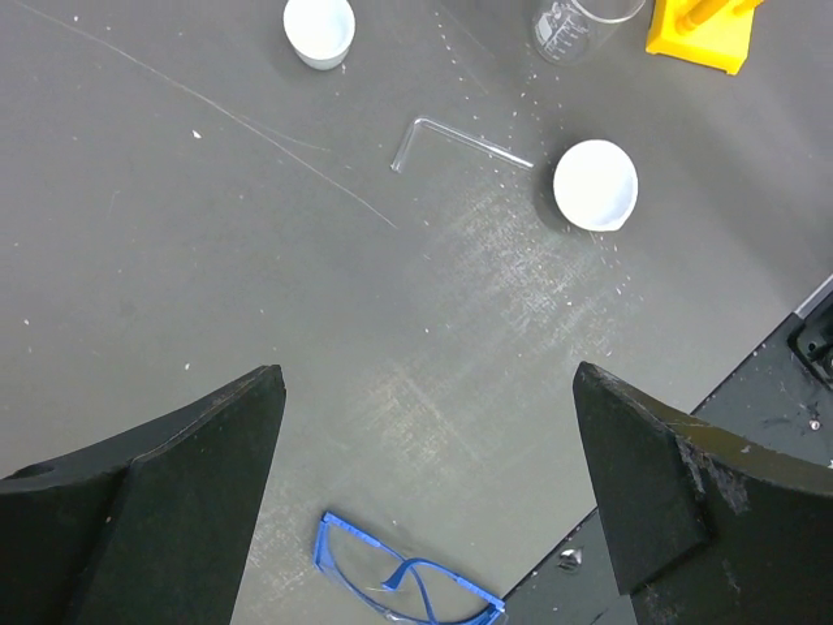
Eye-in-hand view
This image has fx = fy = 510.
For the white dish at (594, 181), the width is 0.064 metres.
